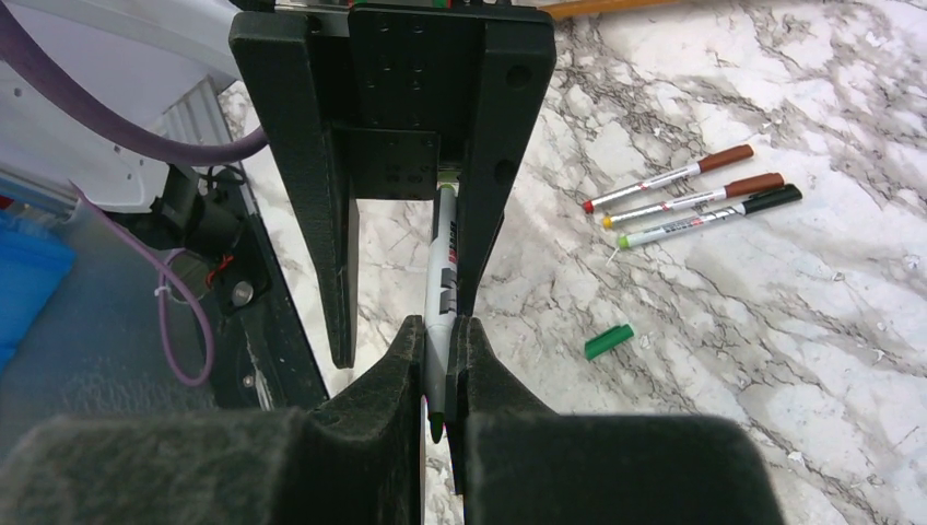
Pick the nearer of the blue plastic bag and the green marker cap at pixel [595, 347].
the green marker cap
